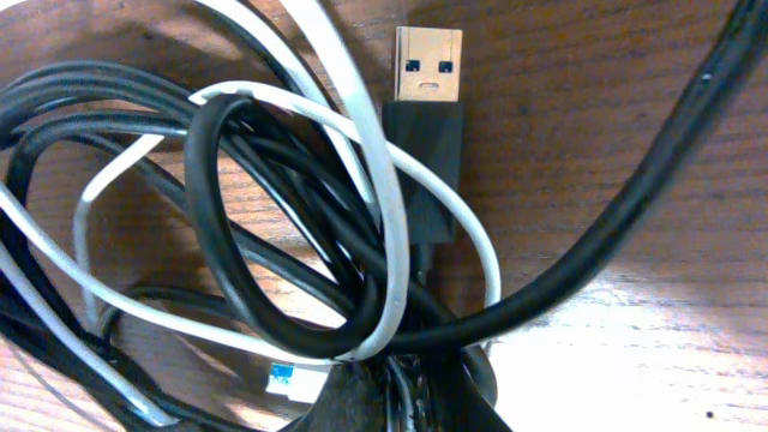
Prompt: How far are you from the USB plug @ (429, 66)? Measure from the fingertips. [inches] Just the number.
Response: 2.6

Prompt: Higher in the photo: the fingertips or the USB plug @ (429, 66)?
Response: the USB plug @ (429, 66)

